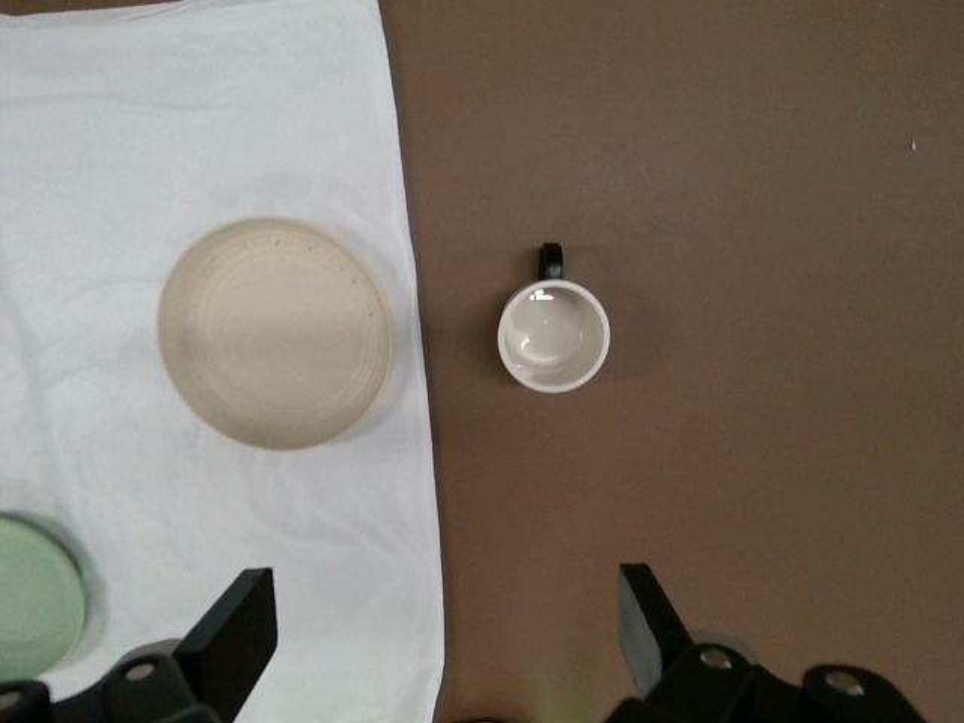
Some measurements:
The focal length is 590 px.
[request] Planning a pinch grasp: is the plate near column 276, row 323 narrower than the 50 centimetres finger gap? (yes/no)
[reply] yes
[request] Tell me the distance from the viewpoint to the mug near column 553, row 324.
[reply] approximately 57.2 centimetres
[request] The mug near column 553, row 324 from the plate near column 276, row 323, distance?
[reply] approximately 27.2 centimetres
